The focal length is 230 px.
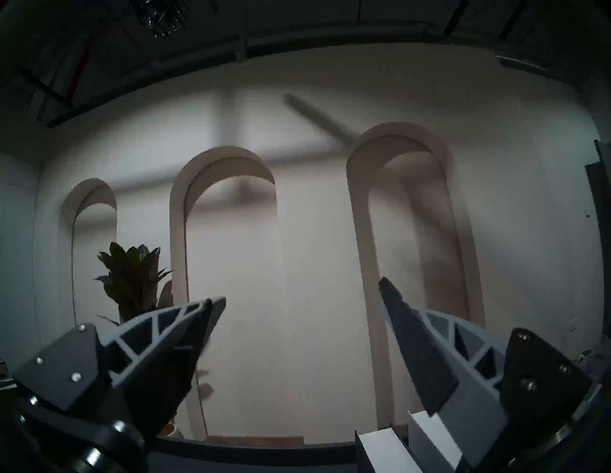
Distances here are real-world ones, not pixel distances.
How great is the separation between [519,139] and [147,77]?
10.521 feet

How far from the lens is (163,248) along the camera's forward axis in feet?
5.207

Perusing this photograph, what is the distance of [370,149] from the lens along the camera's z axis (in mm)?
1771

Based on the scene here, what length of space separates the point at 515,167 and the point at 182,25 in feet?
13.772

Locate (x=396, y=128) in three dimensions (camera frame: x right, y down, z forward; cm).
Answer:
(70.2, -81.4, 165.3)

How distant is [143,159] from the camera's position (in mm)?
1701

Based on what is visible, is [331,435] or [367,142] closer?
[331,435]

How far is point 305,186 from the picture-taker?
5.154ft

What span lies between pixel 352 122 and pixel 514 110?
1.408 metres

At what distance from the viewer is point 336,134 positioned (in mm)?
1604

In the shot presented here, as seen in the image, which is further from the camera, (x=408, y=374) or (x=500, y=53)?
(x=500, y=53)

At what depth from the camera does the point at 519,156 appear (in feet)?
4.823

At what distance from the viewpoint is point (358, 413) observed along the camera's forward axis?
1.352 metres

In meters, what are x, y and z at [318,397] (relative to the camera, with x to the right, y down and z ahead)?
(0.103, 1.015, 1.388)

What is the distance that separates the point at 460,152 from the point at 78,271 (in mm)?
3348

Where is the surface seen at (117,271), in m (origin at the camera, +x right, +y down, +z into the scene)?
(-1.115, 0.205, 1.274)

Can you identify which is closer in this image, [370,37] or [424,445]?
[424,445]

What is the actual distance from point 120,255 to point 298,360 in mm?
1270

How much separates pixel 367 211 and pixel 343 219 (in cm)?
29.7

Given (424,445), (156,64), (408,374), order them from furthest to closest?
(156,64)
(408,374)
(424,445)

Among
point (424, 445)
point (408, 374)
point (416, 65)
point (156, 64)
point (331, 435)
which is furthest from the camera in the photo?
point (156, 64)

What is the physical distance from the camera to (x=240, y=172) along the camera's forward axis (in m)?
1.827

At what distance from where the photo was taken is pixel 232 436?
1.558 metres
